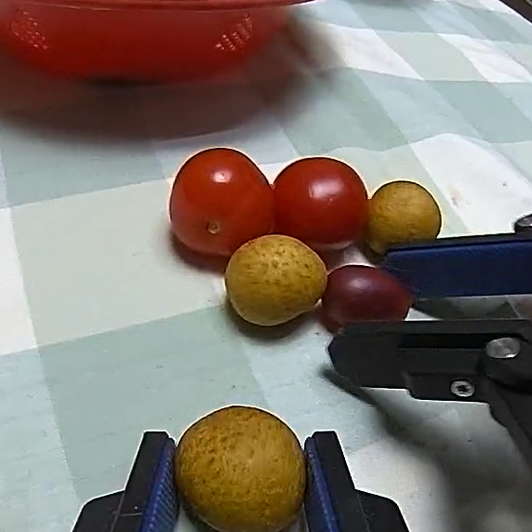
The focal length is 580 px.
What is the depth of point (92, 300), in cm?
15.7
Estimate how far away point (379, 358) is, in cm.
14.0
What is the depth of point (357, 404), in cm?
15.3
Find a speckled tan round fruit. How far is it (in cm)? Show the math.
Location: (240, 472)
Edge pixels: (175, 473), (306, 473)
Size in pixels = 306 − 175 = 131 px
Physical size ≈ 2.6 cm
Distance = focal length × physical size ÷ size in pixels = 580 × 2.6 ÷ 131 = 11.5 cm
